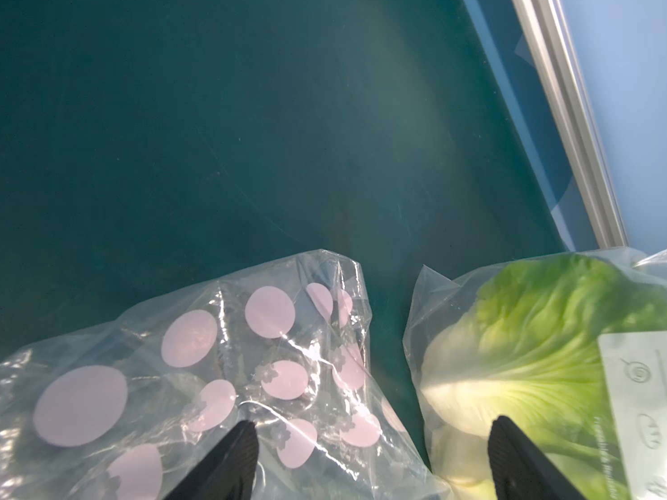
Input: Along the approach direction, how far is the bag at x=661, y=362 past the fingertips in mm? Leave out the unit.
Output: 45
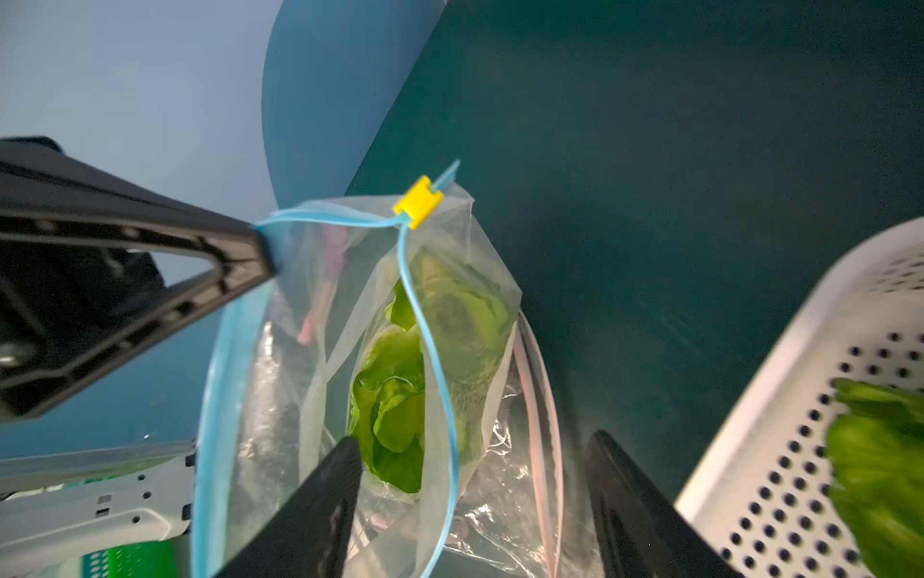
Input: Along the approach direction, how far is the basket at x=752, y=500 past the fingertips in mm? Leave out the unit.
Output: 74
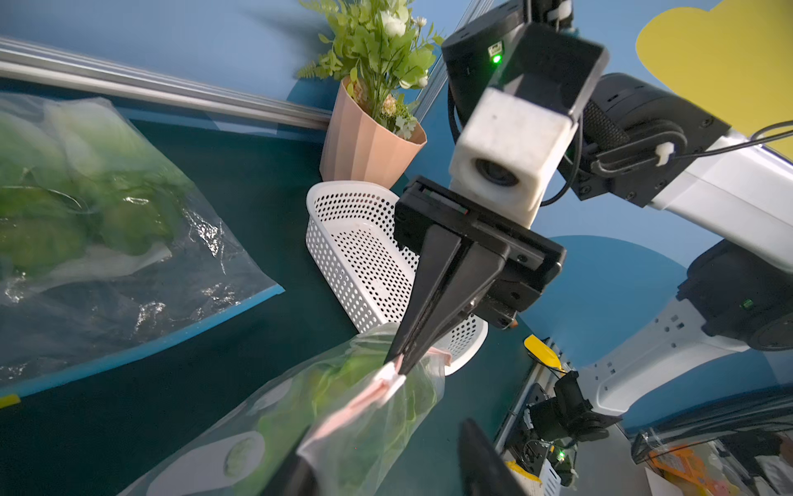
Input: Along the approach direction, how far is the basket at x=367, y=271 past the fingertips in mm? Leave out the unit.
Output: 391
